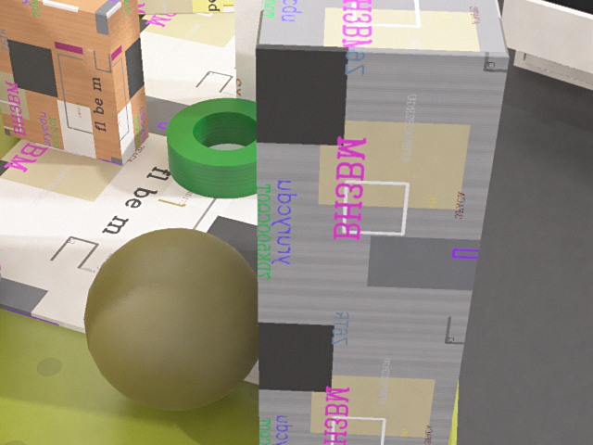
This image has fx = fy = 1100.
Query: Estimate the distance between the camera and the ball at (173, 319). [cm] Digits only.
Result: 37.2
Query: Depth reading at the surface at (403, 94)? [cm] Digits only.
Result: 25.9
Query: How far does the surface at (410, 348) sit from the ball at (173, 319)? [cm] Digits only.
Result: 9.5
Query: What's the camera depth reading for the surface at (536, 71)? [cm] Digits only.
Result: 202.9
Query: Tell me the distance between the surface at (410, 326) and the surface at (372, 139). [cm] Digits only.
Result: 6.4
